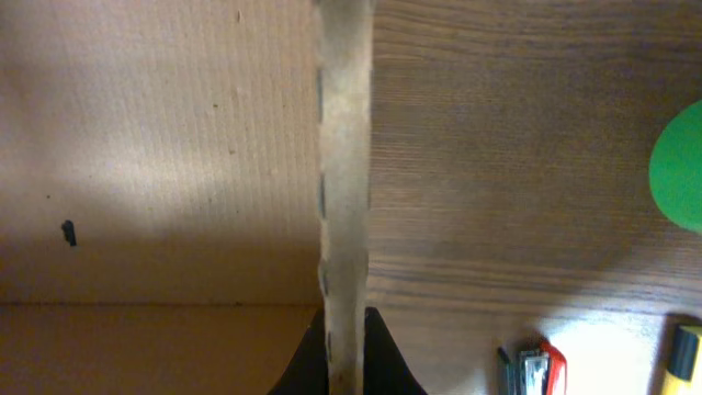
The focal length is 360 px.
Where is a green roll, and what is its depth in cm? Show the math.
Position in the image: (676, 157)
Endpoints: (675, 116), (675, 223)
Apparent size = 223 - 116 = 107 px
Physical size ≈ 6.8 cm
Distance = focal length · physical size / apparent size = 360 · 6.8 / 107 = 22.9 cm
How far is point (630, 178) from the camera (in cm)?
22.8
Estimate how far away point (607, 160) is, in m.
0.226
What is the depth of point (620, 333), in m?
0.243
